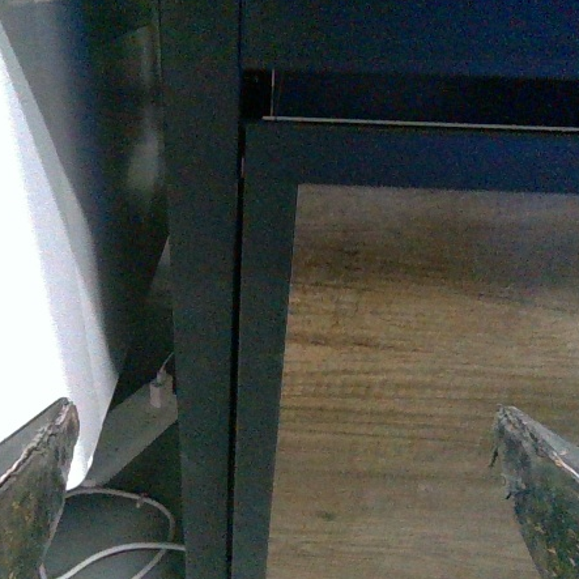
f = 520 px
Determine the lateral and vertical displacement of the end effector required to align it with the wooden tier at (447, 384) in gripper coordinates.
0.120 m to the right, 0.129 m down
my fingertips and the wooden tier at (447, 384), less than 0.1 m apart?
no
